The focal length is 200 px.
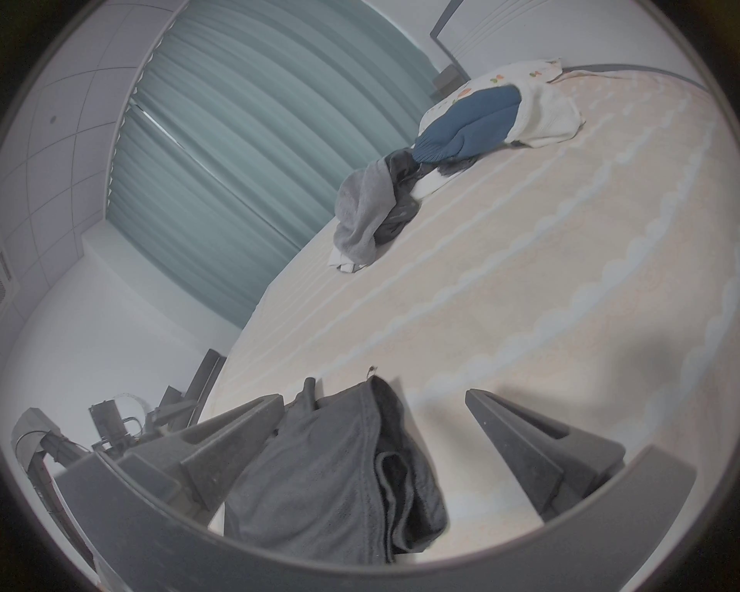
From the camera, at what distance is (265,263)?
1756 mm

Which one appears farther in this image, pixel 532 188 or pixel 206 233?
pixel 206 233

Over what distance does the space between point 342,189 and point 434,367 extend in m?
0.358

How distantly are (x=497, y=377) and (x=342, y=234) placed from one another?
1.016 ft

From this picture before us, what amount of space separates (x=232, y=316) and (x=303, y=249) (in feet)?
5.793

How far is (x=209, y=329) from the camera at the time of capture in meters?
2.073

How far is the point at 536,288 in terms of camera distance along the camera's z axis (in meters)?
0.115

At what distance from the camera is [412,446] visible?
11.0 centimetres

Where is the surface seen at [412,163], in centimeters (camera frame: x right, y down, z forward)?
(8.3, -25.7, 33.9)

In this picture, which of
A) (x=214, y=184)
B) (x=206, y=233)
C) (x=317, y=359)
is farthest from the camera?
(x=206, y=233)

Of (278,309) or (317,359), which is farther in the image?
(278,309)

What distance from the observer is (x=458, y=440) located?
3.82 inches

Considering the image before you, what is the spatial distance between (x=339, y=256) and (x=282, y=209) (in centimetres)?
139.4

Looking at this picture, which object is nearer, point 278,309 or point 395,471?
point 395,471

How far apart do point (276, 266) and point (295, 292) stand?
1.364 m

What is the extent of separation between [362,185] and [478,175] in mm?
193

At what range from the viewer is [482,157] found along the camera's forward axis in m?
0.288

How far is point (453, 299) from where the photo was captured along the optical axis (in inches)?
6.57

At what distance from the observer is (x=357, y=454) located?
12.3 centimetres

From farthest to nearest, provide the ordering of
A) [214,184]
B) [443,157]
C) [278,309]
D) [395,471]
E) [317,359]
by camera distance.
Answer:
[214,184], [278,309], [443,157], [317,359], [395,471]

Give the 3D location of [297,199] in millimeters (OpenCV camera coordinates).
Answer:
(-558, -748, 1400)

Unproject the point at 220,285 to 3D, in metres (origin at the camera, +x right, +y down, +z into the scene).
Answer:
(-1.667, -0.132, 1.915)

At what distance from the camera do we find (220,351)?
6.770 feet
